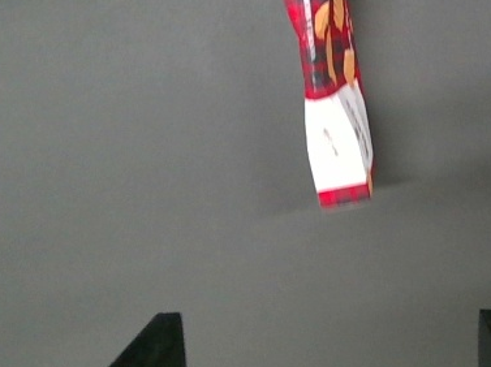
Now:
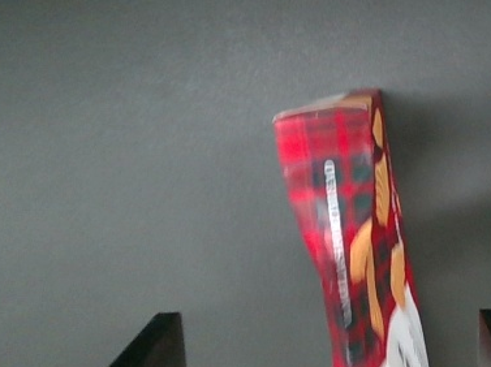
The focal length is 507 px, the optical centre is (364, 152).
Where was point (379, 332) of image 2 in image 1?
[333, 79]
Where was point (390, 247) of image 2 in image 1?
[343, 47]
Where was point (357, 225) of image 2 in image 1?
[320, 3]
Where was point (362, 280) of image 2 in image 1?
[323, 39]
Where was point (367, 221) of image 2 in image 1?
[326, 3]
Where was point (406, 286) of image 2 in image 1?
[355, 79]
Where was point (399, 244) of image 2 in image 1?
[350, 49]
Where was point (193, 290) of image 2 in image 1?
[209, 89]
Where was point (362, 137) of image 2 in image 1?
out of view
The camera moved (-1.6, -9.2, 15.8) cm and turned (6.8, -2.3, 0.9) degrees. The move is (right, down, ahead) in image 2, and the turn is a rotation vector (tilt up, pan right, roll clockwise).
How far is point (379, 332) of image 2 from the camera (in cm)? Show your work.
In image 1: (333, 79)
Lens distortion: small
With the camera's turn undone = (333, 79) rotated by (-6.8, 2.3, -0.9) degrees = (353, 140)
Shift in y = 140 - 332 = -192 px
Pixels from centre = 140 - 152 = -12 px
Depth = (focal length * move down - pixels from centre * move ahead) / shift = (507 * (-9.2) - (-12) * 15.8) / (-192) = (-4664.4 - (-189.6)) / (-192) = -4474.8 / (-192) = 23.3 cm
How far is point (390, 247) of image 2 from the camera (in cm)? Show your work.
In image 1: (343, 47)
Lens distortion: small
With the camera's turn undone = (343, 47) rotated by (-6.8, 2.3, -0.9) degrees = (362, 109)
Shift in y = 109 - 247 = -138 px
Pixels from centre = 109 - 152 = -43 px
Depth = (focal length * move down - pixels from centre * move ahead) / shift = (507 * (-9.2) - (-43) * 15.8) / (-138) = (-4664.4 - (-679.4)) / (-138) = -3985 / (-138) = 28.9 cm
